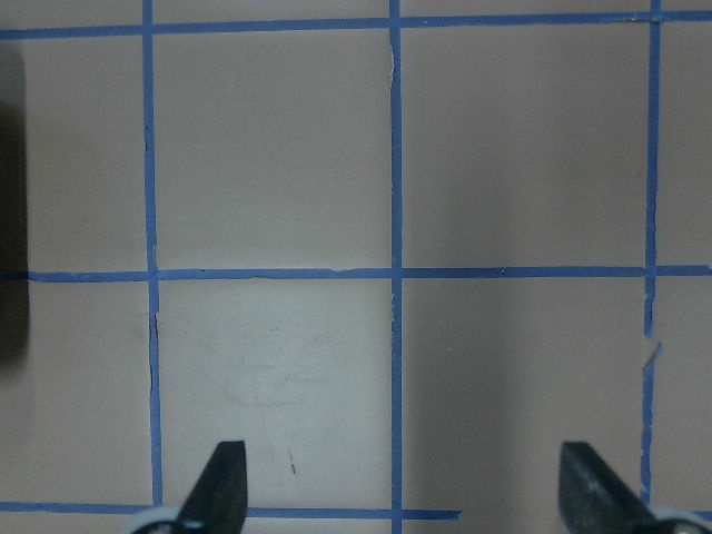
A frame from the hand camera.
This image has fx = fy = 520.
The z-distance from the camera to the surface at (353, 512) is 0.512 metres.
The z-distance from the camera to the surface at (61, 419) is 0.520 metres.
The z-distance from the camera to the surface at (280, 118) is 0.498 metres.
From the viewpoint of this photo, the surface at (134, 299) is 0.512 metres away.
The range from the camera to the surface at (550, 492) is 0.503 metres.
